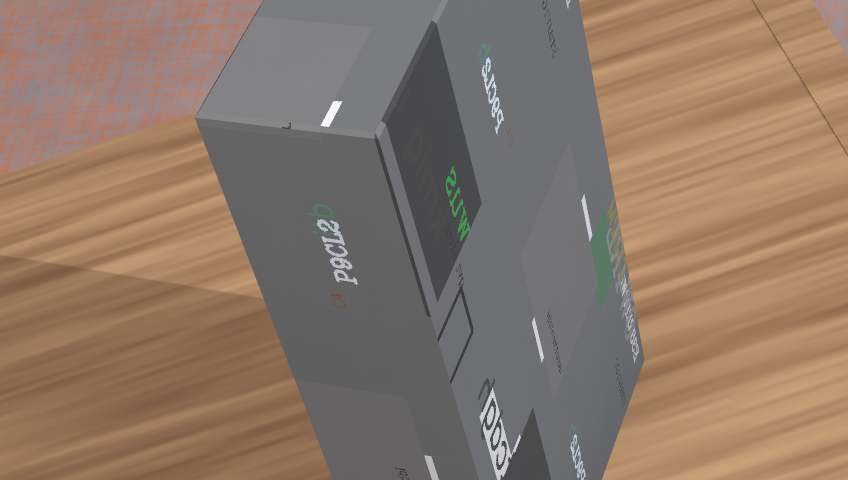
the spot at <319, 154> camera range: 14 inches.
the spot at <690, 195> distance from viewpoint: 22 inches.
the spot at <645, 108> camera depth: 23 inches.
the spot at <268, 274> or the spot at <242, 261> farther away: The spot at <242, 261>.
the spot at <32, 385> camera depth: 22 inches.
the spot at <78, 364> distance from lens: 22 inches.
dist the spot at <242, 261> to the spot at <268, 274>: 8 inches.
